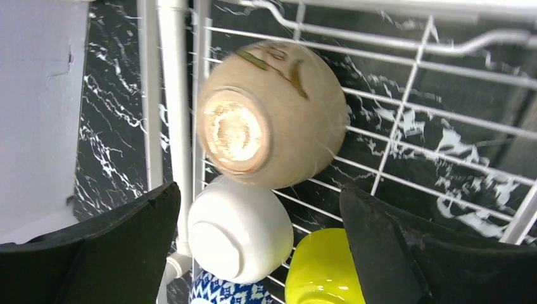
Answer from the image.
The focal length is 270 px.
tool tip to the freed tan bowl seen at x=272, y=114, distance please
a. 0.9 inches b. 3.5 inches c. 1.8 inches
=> c
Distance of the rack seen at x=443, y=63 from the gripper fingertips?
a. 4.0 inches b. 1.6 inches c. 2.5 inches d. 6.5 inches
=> d
